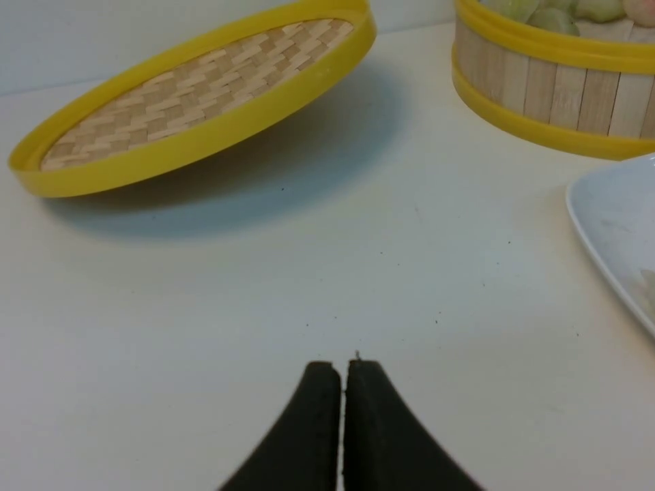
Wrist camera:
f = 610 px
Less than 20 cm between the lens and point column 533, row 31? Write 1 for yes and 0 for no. 0
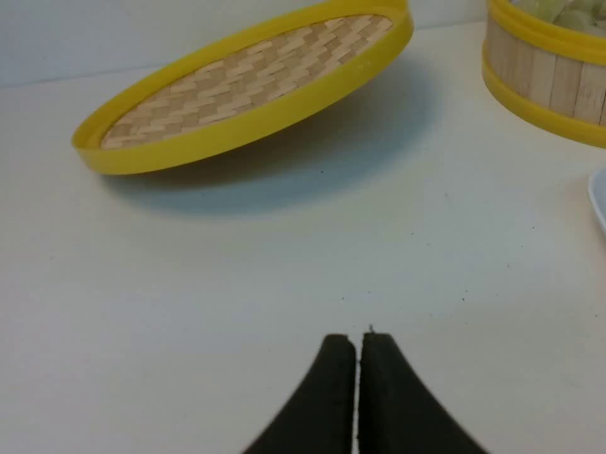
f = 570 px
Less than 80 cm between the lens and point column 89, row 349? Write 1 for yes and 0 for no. 1
